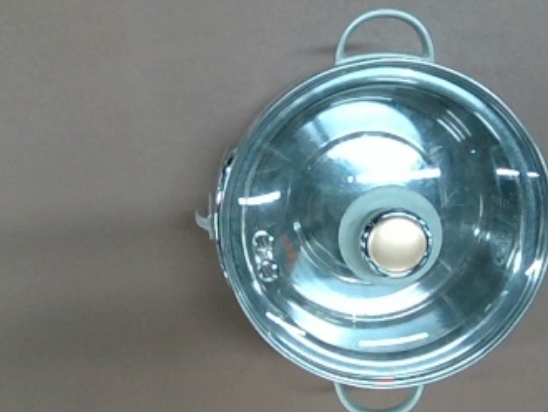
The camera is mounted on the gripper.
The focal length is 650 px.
Along the viewing direction, how far away is pixel 547,60 (inches)? Round it. Roughly 22 inches.
Estimate how far from the lens pixel 221,241 is. I need it in inches. Round it. About 19 inches.
Could you tell me how far apart pixel 547,60 and pixel 93,366 really are (inches)? Round it. 20 inches or so.
